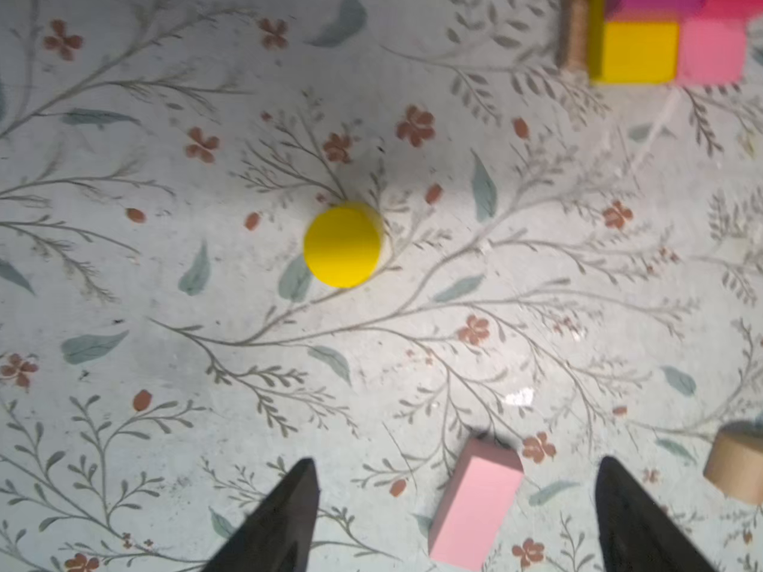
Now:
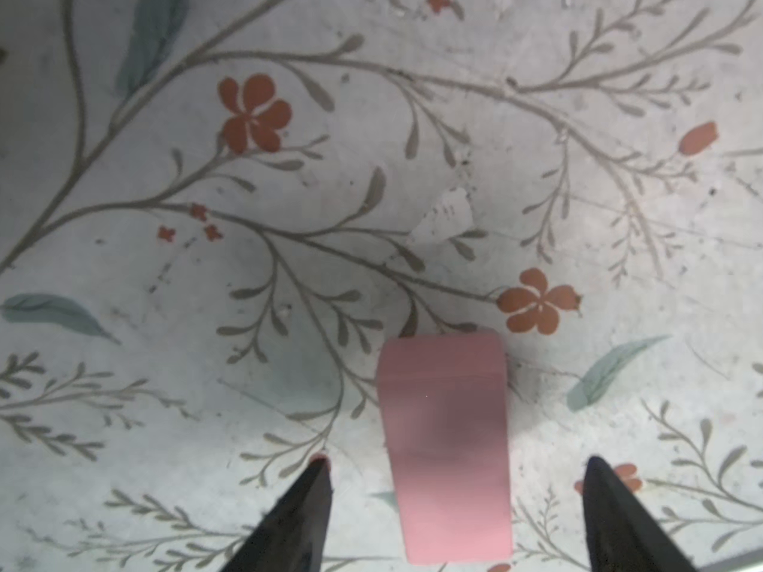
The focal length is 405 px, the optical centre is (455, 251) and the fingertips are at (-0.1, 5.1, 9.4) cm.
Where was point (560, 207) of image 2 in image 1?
[564, 413]
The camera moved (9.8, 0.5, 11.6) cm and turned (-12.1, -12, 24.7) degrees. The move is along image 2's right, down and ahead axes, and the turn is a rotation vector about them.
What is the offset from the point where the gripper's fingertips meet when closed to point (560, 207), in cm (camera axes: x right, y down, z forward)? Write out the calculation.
In image 1: (564, 413)
Lens distortion: small
Corrected for the turn = (564, 413) rotated by (12.1, 12, -24.7) degrees = (696, 253)
Parallax in x = 696 - 560 = 136 px
Pixels from centre = 696 - 455 = 241 px
Depth = (focal length * move right - pixels from centre * move ahead) / parallax = (405 * 9.8 - 241 * 11.6) / 136 = (3969 - 2795.6) / 136 = 1173.4 / 136 = 8.6 cm
Right of the camera = (x - centre x) * depth / focal length = (560 - 455) * 8.6 / 405 = 2.2 cm
Down from the camera = (y - centre y) * depth / focal length = (207 - 251) * 8.6 / 405 = -0.9 cm
From the fingertips = (right, down, depth) - fingertips = (2.2, -0.9, 8.6) - (-0.1, 5.1, 9.4) = (2.3, -6.0, -0.8) cm
Is that point where the fingertips would close? no
